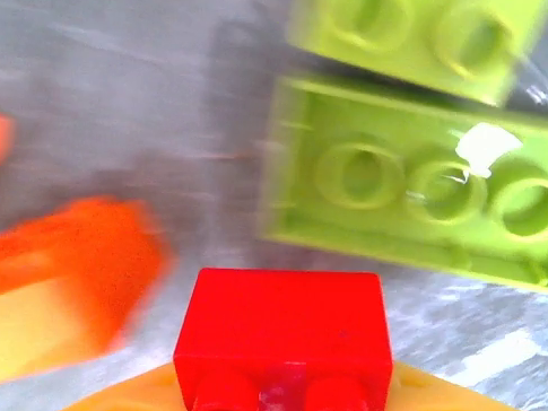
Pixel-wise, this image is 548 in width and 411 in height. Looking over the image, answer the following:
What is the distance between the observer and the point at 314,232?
89 mm

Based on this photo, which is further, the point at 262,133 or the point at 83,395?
the point at 83,395

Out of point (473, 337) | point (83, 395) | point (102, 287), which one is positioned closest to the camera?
point (102, 287)

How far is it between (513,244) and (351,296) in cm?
4.0

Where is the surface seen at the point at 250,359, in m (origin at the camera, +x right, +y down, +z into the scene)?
(-0.003, 0.021, 0.060)

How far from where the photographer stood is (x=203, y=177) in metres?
0.10

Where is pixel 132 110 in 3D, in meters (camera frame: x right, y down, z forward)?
(-0.030, -0.020, 0.095)

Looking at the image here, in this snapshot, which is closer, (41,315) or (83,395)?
(41,315)

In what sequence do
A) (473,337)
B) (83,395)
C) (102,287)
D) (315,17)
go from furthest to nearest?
(83,395), (473,337), (102,287), (315,17)

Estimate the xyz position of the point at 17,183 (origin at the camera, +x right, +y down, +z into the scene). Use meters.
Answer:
(-0.061, -0.005, 0.108)

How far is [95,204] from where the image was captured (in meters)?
0.10

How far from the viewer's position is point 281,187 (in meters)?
0.09

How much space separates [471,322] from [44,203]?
11.0cm

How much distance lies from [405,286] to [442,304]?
0.036 ft

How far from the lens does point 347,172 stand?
8.4cm

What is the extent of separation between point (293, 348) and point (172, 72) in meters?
0.06

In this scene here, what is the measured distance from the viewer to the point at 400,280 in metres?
0.10

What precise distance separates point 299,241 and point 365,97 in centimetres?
3.1

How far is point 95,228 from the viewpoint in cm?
9.2

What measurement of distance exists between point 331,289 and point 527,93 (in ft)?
0.17

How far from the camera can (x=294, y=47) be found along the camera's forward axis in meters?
0.09

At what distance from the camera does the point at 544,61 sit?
7.9 cm
